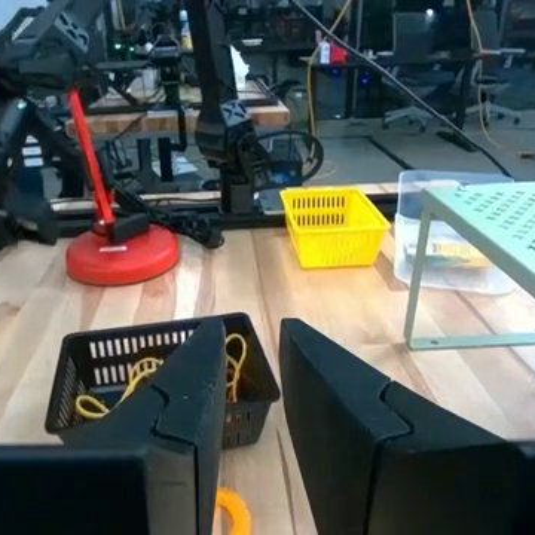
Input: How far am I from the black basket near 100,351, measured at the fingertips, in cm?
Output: Close to 31.8 cm.
